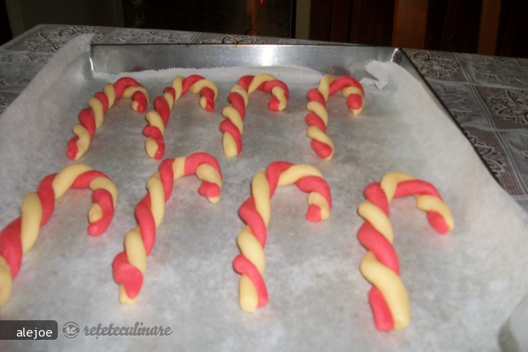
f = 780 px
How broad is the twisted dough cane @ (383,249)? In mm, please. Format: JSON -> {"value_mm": 53}
